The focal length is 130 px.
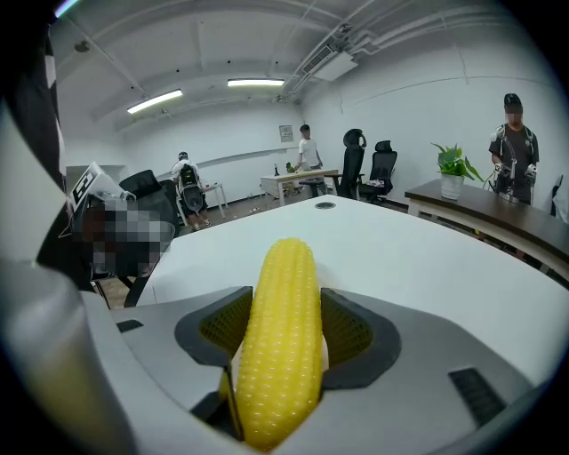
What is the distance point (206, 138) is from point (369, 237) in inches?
181.73

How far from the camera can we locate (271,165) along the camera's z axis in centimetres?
421.5

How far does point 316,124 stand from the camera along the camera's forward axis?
3.479m

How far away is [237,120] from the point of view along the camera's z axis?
3.335 m

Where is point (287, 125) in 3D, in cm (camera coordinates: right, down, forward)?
(6.8, -325.7, 389.8)

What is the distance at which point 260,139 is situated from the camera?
149.07 inches

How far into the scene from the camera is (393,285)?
131mm

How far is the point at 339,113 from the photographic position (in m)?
2.607

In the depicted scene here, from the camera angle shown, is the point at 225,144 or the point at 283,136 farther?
the point at 283,136

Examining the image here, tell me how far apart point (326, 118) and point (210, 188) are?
3.486 m

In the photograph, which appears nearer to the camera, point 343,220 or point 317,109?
point 343,220

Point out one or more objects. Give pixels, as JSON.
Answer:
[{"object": "yellow corn cob", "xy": [279, 338]}]

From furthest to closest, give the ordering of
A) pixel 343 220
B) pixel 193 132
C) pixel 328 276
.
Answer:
pixel 193 132 → pixel 343 220 → pixel 328 276

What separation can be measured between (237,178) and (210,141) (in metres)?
1.387

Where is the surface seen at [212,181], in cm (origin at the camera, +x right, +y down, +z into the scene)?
(-221.9, -128.2, 372.8)

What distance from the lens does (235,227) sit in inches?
14.79

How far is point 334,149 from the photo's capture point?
3.201m

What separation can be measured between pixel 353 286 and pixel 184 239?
0.442 m
